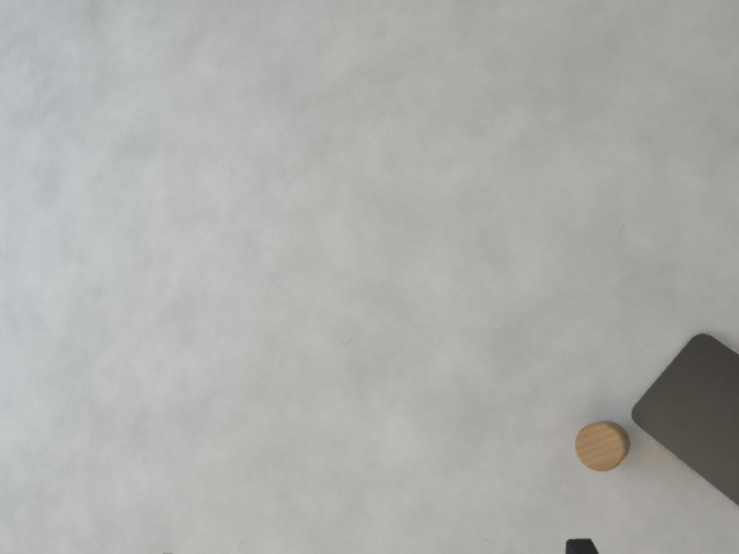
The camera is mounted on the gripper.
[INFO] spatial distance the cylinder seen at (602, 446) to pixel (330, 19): 16.2 inches
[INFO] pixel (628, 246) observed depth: 17.2 inches
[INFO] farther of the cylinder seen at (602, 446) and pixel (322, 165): pixel (322, 165)
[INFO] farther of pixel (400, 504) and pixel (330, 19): pixel (330, 19)
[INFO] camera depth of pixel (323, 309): 20.6 inches
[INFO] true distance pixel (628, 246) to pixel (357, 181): 8.4 inches
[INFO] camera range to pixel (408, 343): 19.3 inches
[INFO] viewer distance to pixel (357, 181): 21.0 inches
